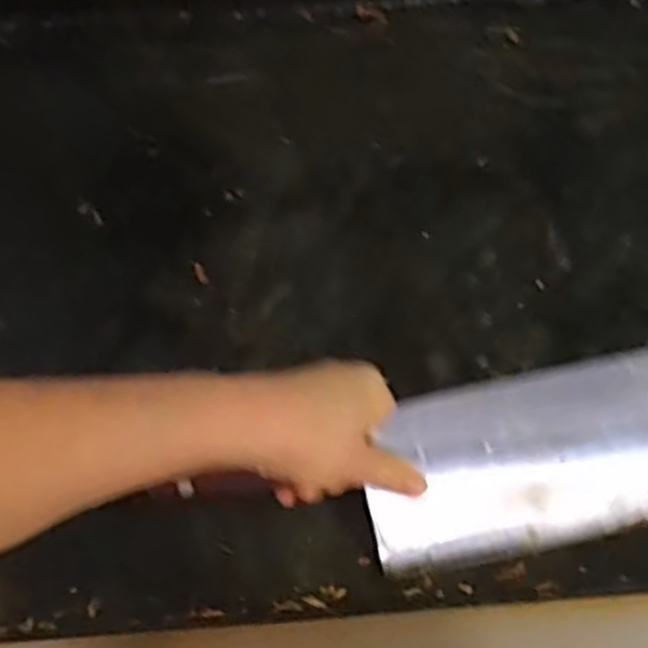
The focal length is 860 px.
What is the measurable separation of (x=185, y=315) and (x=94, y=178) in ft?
0.440

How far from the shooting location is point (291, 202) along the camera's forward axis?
64.4 centimetres

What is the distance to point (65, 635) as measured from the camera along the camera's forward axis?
49.7 cm

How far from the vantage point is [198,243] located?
640 millimetres

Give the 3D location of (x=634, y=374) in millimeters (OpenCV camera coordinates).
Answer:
(182, 28, 487)

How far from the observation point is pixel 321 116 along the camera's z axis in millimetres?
674

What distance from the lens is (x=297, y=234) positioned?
0.631 m

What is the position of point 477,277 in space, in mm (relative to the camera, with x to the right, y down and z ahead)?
(107, -30, 598)

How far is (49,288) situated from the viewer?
635 millimetres

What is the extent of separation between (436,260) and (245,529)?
0.226 metres

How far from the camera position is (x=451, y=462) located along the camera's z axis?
484 millimetres

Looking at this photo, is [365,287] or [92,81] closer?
[365,287]

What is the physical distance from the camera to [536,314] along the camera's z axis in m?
0.579

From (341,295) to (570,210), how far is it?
0.173m

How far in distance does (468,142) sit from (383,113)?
0.213 feet

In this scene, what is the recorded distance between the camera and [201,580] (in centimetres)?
51.9

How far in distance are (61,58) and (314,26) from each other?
0.188 meters

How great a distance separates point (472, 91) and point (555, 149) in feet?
0.254

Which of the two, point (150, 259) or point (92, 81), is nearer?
point (150, 259)

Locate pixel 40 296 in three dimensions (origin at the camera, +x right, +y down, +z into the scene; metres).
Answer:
(-0.188, -0.012, 0.632)
